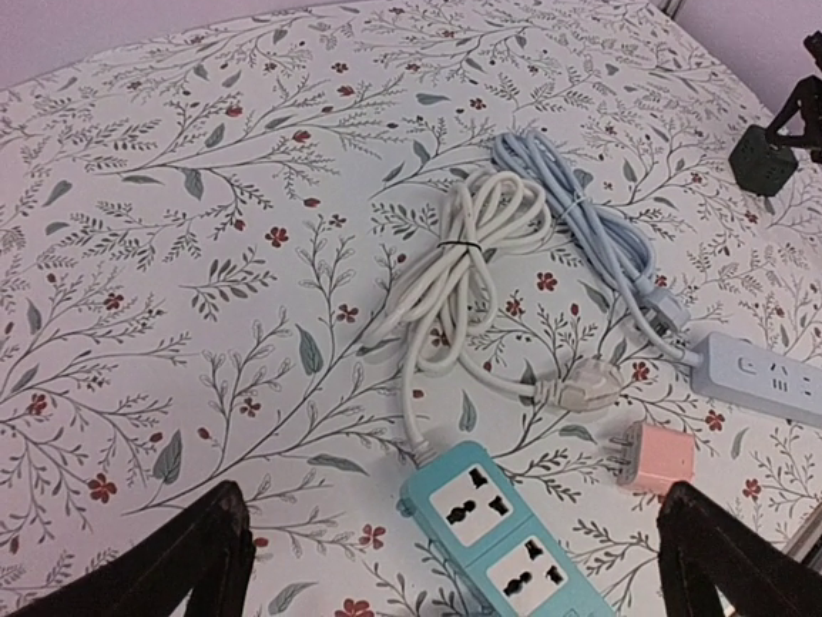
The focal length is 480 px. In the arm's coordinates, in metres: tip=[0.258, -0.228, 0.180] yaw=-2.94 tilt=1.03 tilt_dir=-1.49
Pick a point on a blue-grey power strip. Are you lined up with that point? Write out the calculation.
Blue-grey power strip: pixel (463, 502)
Where the gripper would land if it went straight down: (387, 537)
Error right in the picture ≈ 0.036 m
Error up in the picture ≈ 0.019 m
Picture right, in the arm's axes = (cos(yaw), sin(yaw)) = (cos(-2.94), sin(-2.94)) = (-0.980, -0.200)
Picture up, in the arm's axes = (-sin(yaw), cos(yaw)) = (0.200, -0.980)
Move = error right × picture right + error up × picture up = 0.036 × (-0.980, -0.200) + 0.019 × (0.200, -0.980) = (-0.031, -0.026) m
New position = tip + move = (0.258, -0.228) + (-0.031, -0.026) = (0.227, -0.254) m
Length of the move = √((-0.031)² + (-0.026)²) = 0.040 m
Lined up (within 0.02 m)? 0.040 ≥ 0.02, so no
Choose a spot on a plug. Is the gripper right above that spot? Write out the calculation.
Plug: pixel (660, 453)
Where the gripper would land if it went straight down: (387, 537)
Error right in the picture ≈ 0.161 m
Error up in the picture ≈ 0.045 m
Picture right, in the arm's axes = (cos(yaw), sin(yaw)) = (cos(-2.94), sin(-2.94)) = (-0.980, -0.200)
Picture up, in the arm's axes = (-sin(yaw), cos(yaw)) = (0.200, -0.980)
Move = error right × picture right + error up × picture up = 0.161 × (-0.980, -0.200) + 0.045 × (0.200, -0.980) = (-0.149, -0.076) m
New position = tip + move = (0.258, -0.228) + (-0.149, -0.076) = (0.109, -0.304) m
Length of the move = √((-0.149)² + (-0.076)²) = 0.167 m
Lined up (within 0.02 m)? 0.167 ≥ 0.02, so no
